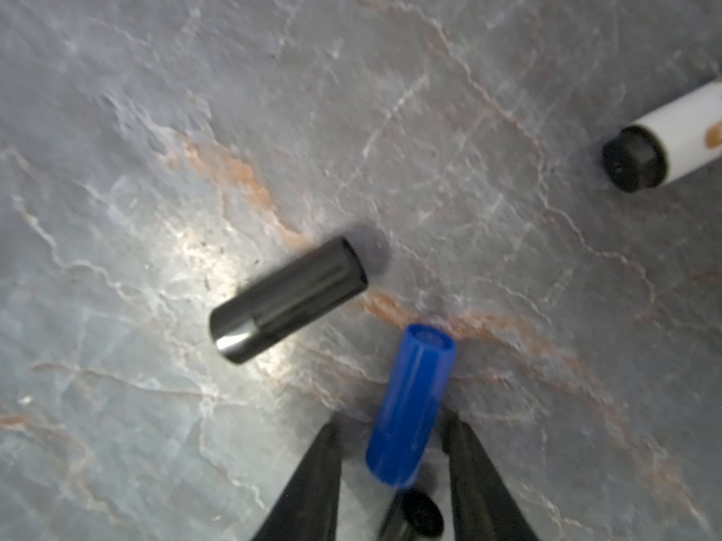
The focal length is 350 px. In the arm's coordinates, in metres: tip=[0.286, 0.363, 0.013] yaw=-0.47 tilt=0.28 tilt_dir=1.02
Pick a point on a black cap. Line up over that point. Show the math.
Black cap: pixel (408, 530)
Going straight down, the gripper lands at: (390, 443)
Gap right in the image ≈ 0.004 m
Gap up in the image ≈ -0.018 m
Image right, in the arm's axes = (cos(yaw), sin(yaw)) = (cos(-0.47), sin(-0.47)) = (0.892, -0.453)
Image up, in the arm's axes = (-sin(yaw), cos(yaw)) = (0.453, 0.892)
Move = gap right · image right + gap up · image up = 0.004 · (0.892, -0.453) + (-0.018) · (0.453, 0.892) = (-0.005, -0.018) m
New position = tip + move = (0.286, 0.363) + (-0.005, -0.018) = (0.281, 0.345) m
Length of the move = √((-0.005)² + (-0.018)²) = 0.019 m
Lined up already (within 0.02 m)? 0.019 < 0.02, so yes
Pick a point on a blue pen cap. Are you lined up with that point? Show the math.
Blue pen cap: pixel (410, 402)
Going straight down, the gripper lands at: (390, 443)
Gap right in the image ≈ 0.004 m
Gap up in the image ≈ 0.016 m
Image right, in the arm's axes = (cos(yaw), sin(yaw)) = (cos(-0.47), sin(-0.47)) = (0.892, -0.453)
Image up, in the arm's axes = (-sin(yaw), cos(yaw)) = (0.453, 0.892)
Move = gap right · image right + gap up · image up = 0.004 · (0.892, -0.453) + 0.016 · (0.453, 0.892) = (0.011, 0.012) m
New position = tip + move = (0.286, 0.363) + (0.011, 0.012) = (0.297, 0.375) m
Length of the move = √(0.011² + 0.012²) = 0.016 m
Lined up (within 0.02 m)? 0.016 < 0.02, so yes
